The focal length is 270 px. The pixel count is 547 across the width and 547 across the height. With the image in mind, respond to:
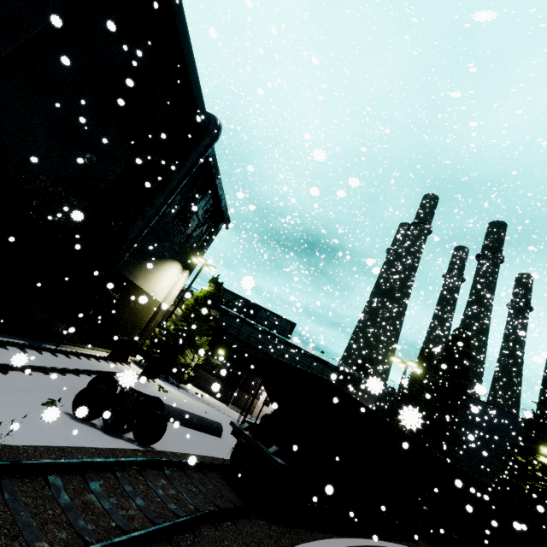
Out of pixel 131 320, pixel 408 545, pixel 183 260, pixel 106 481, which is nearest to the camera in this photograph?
pixel 106 481

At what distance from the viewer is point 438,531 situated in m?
15.8

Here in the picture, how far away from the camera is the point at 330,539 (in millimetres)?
9320

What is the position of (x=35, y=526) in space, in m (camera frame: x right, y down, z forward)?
(-3.53, 3.76, 4.06)

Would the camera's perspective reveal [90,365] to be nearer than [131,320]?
Yes

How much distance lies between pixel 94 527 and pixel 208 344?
22908mm

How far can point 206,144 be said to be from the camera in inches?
680

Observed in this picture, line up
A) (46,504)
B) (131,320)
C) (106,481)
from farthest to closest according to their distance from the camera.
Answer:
(131,320), (106,481), (46,504)

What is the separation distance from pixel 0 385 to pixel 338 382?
24248mm

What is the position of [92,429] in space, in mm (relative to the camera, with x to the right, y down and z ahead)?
(-5308, 4580, 8031)

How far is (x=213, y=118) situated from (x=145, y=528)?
19722 millimetres

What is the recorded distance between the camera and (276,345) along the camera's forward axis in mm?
27359

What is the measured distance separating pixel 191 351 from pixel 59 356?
420 inches

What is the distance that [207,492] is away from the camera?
770cm

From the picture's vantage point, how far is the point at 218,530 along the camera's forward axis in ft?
20.5

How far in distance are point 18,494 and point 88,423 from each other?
419 centimetres

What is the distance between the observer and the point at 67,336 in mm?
16219

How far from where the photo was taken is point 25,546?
3732 millimetres

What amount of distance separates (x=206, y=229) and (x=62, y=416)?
819 inches

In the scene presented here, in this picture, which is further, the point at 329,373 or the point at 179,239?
the point at 329,373

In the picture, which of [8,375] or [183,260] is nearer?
[8,375]

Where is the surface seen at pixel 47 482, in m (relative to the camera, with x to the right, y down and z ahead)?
(-4.11, 3.80, 4.97)

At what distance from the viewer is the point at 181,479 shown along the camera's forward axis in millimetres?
7660
